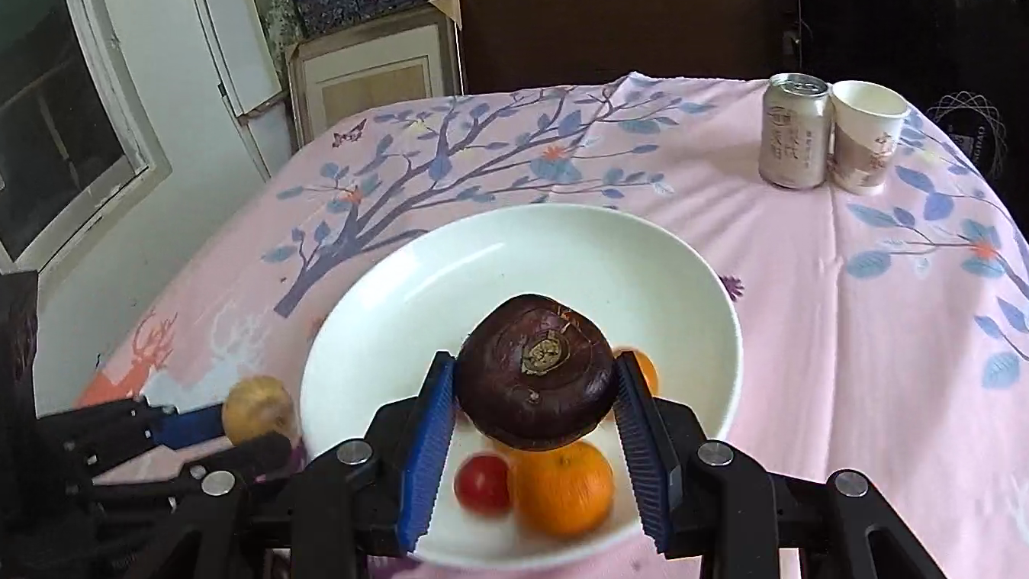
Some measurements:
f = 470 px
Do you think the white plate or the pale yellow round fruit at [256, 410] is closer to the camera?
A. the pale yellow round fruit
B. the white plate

A.

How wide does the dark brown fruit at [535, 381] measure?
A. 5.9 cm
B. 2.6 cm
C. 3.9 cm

C.

